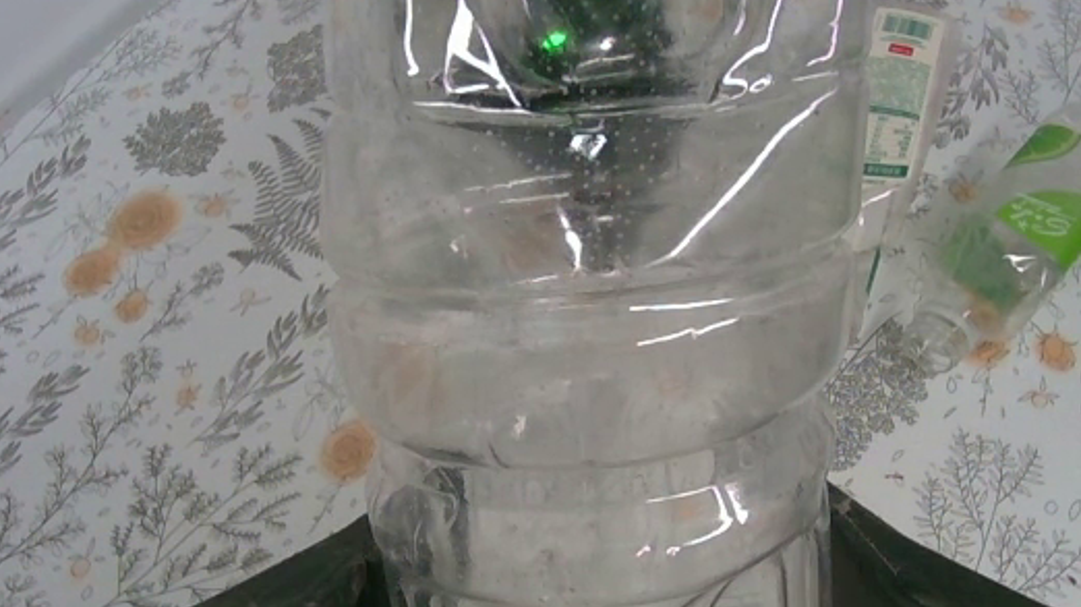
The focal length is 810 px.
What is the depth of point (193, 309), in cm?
45.1
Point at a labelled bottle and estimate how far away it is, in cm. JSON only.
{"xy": [903, 83], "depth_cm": 41.2}
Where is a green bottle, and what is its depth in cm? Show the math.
Pixel: (1024, 218)
Endpoints: (978, 205), (1063, 275)
Span in the image = sqrt((1063 - 978)**2 + (275 - 205)**2) = 110 px
Actual span ~ 5.1 cm
Depth = focal length * actual span / span in the image = 810 * 5.1 / 110 = 37.6 cm
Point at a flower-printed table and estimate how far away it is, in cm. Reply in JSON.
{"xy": [133, 218], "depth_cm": 47.7}
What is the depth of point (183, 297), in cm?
45.4
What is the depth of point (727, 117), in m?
0.105
